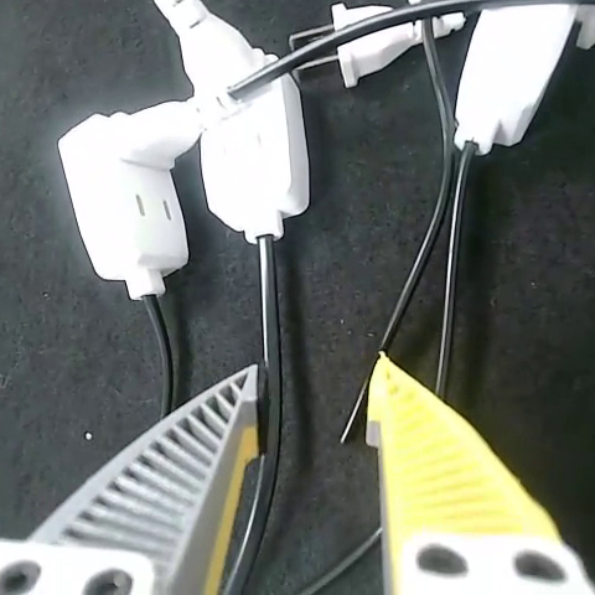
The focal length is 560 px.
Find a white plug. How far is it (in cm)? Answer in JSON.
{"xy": [118, 158], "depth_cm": 17.2}
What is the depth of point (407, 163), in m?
0.169
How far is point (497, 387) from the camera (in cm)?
14.4
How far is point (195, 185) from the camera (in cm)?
19.9
